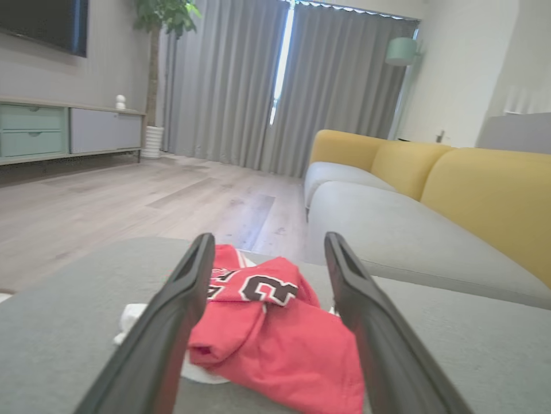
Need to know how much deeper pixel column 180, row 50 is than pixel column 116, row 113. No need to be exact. 4 ft.
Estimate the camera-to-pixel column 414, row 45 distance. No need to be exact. 9 ft.
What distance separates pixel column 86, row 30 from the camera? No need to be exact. 7 ft.
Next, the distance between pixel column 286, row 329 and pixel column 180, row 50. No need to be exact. 13 ft.
